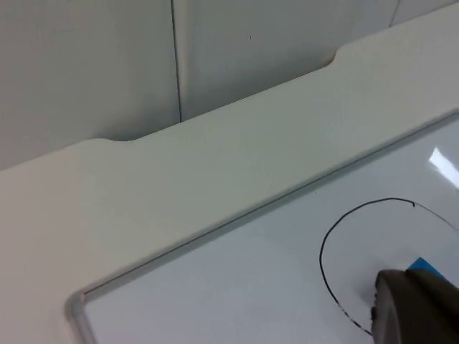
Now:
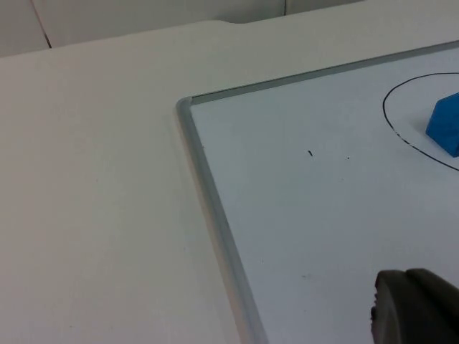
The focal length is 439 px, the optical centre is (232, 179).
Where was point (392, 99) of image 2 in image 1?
[329, 252]
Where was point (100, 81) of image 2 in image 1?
out of view
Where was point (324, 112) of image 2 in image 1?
[256, 288]
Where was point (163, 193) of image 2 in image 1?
out of view
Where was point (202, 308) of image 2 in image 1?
out of view
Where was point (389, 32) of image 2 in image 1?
[306, 141]
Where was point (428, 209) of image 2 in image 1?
out of view
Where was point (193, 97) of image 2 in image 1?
[85, 293]
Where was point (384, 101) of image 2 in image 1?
[321, 256]
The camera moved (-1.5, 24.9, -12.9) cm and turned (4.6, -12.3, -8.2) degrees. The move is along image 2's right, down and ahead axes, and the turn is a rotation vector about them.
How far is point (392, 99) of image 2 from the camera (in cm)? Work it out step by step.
Match in image 1: (329, 252)
Lens distortion: small
With the camera's turn undone = (329, 252) rotated by (-4.6, 12.3, 8.2) degrees = (422, 317)
Shift in y = 317 − 99 = 218 px
Pixels from centre = 317 − 179 = 138 px
Depth = (focal length × move down − pixels from centre × move ahead) ÷ shift = (439 × 24.9 − 138 × (-12.9)) ÷ 218 = (10931.1 − (-1780.2)) ÷ 218 = 12711.3 ÷ 218 = 58.3 cm
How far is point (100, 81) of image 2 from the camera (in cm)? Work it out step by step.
Match in image 1: out of view, so can't triangulate
Estimated depth ≈ 63.7 cm
